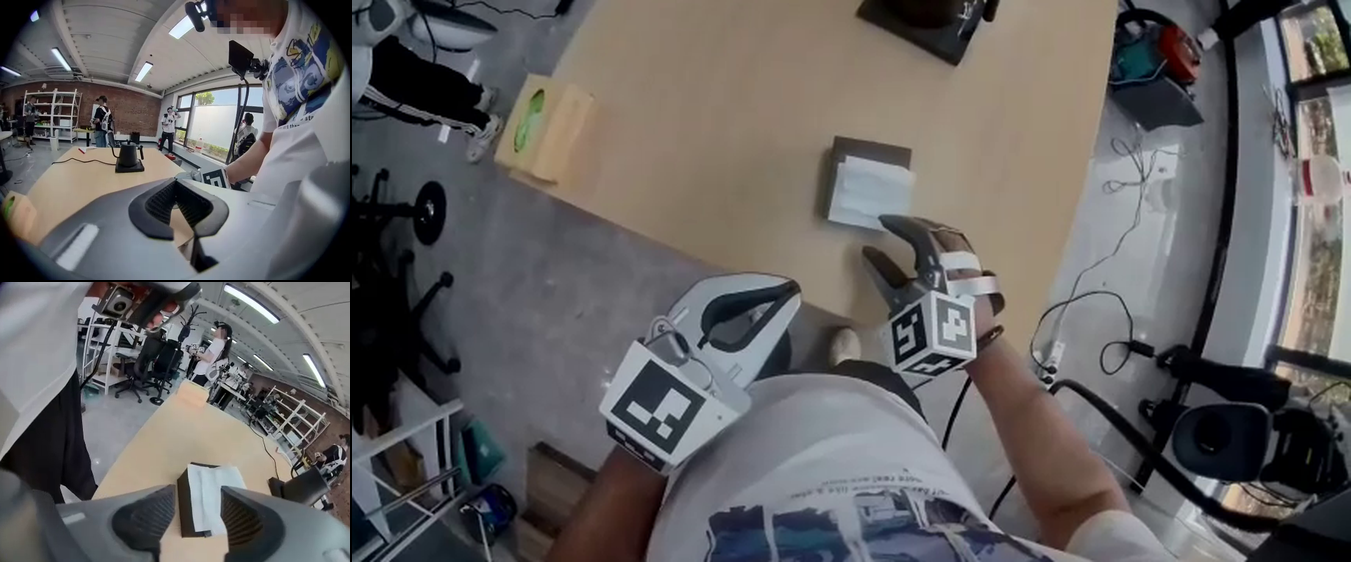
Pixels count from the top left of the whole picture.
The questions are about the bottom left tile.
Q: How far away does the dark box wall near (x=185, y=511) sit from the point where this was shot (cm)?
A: 13.8
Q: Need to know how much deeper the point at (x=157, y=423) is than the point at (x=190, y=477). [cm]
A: 18.9
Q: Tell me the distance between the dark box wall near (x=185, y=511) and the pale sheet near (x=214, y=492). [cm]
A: 5.9
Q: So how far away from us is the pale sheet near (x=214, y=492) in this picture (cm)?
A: 12.7
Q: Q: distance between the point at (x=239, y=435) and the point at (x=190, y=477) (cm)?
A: 47.7
